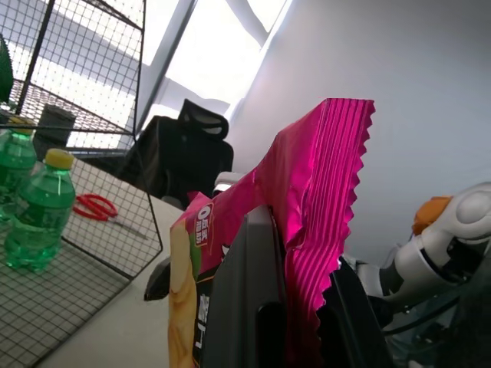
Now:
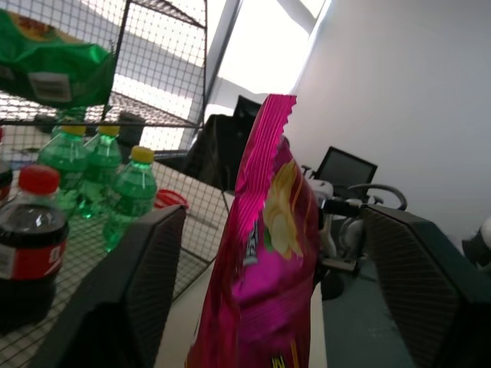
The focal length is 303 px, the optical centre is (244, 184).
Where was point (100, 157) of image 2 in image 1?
[9, 157]
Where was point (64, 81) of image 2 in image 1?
out of view
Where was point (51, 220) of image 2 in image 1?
out of view
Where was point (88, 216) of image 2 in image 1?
out of view
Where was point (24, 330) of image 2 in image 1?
out of view
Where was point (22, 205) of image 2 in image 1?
out of view
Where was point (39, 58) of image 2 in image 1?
out of view
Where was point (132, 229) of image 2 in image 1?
on the gripper
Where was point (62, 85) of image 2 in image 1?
out of view
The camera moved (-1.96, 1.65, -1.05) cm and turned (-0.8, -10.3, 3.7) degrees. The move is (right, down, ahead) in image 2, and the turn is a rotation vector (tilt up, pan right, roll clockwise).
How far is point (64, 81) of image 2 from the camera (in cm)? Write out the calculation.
Match in image 1: out of view, so can't triangulate
Estimated depth ≈ 19.9 cm
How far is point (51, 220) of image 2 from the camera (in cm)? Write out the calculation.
Match in image 1: out of view, so can't triangulate
Estimated depth ≈ 26.8 cm
